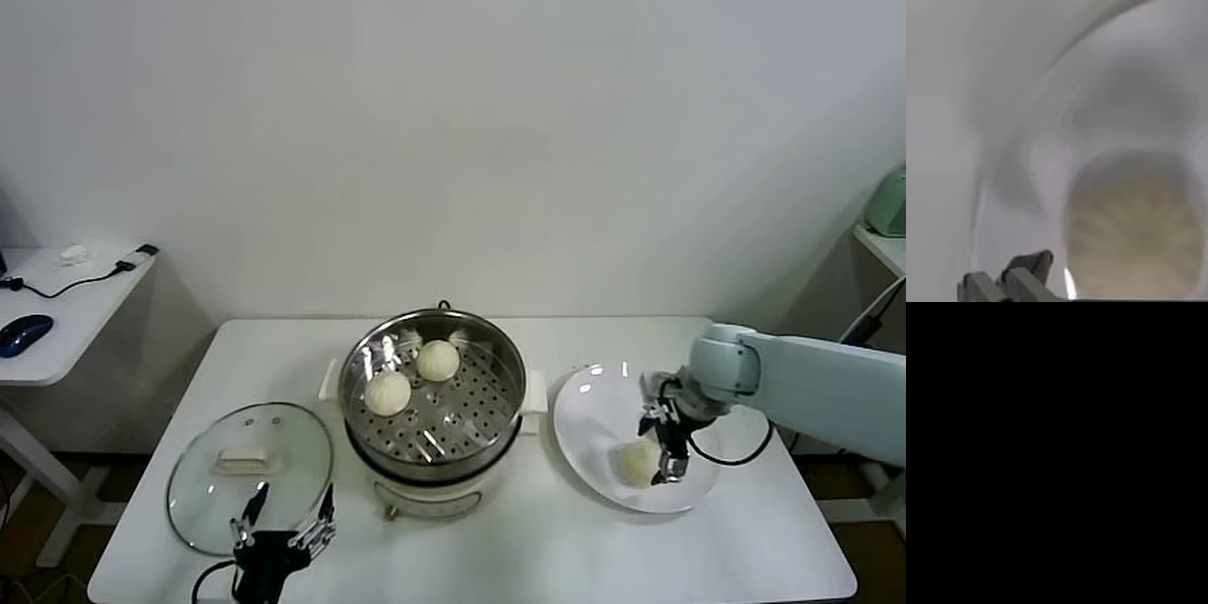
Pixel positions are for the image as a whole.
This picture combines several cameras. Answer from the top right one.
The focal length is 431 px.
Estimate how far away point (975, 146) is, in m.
0.259
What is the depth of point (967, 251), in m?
0.258
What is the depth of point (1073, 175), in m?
0.258
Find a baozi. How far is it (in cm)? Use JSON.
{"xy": [1135, 222], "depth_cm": 26.2}
